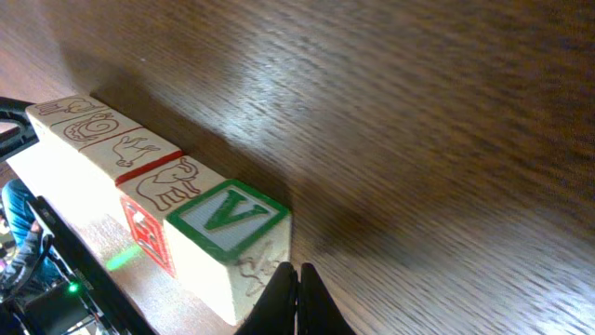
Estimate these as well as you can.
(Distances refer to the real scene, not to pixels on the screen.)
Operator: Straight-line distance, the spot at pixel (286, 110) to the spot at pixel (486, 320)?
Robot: About 7 cm apart.
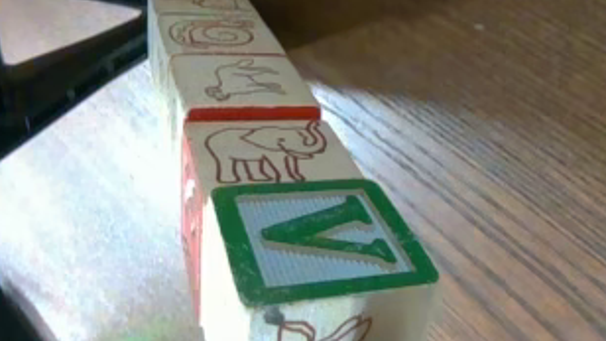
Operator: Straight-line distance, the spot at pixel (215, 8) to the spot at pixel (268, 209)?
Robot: About 10 cm apart.
